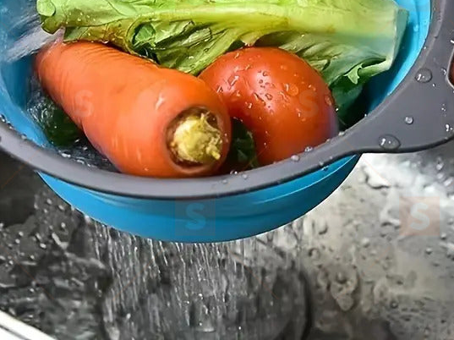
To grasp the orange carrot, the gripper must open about 45 mm.
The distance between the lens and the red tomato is 587 mm.
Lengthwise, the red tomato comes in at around 59 mm.
